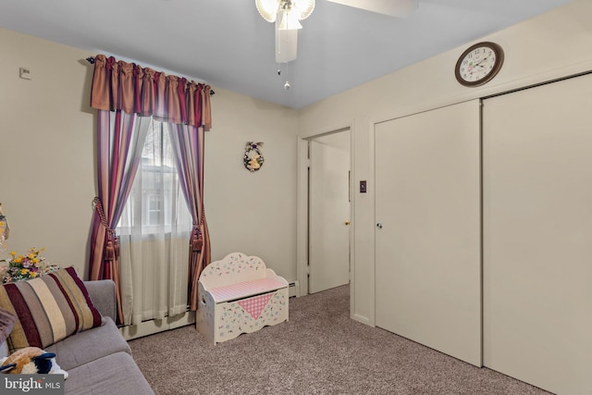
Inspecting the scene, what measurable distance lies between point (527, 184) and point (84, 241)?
10.8ft

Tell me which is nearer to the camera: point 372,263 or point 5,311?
point 5,311

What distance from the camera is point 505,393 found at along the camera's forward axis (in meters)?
1.84

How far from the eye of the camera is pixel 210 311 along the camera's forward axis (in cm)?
252

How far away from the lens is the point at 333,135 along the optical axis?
13.4 ft

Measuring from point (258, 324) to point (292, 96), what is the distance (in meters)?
2.43

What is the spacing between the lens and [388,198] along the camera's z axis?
8.93 ft

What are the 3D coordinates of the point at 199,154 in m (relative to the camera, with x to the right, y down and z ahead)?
(-0.94, -0.42, 2.84)

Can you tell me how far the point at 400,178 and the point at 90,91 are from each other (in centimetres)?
272

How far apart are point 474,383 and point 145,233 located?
2.78m

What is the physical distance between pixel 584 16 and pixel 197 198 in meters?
3.09

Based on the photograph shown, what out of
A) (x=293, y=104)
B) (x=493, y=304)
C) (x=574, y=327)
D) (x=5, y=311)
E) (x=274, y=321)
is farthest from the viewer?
(x=293, y=104)

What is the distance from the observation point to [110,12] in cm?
186

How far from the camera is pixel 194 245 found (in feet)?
9.13

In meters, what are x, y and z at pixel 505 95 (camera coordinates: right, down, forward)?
(1.48, -0.72, 2.05)

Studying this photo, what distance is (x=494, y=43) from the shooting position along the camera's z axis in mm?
2072

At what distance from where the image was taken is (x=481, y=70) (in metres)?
2.14

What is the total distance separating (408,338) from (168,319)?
219 cm

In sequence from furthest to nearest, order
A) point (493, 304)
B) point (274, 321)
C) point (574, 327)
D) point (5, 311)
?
1. point (274, 321)
2. point (493, 304)
3. point (574, 327)
4. point (5, 311)

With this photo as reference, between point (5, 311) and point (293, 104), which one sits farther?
point (293, 104)

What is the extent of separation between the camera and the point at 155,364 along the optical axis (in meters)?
2.15

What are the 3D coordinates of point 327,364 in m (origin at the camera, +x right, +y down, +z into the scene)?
(0.24, 1.23, 2.15)
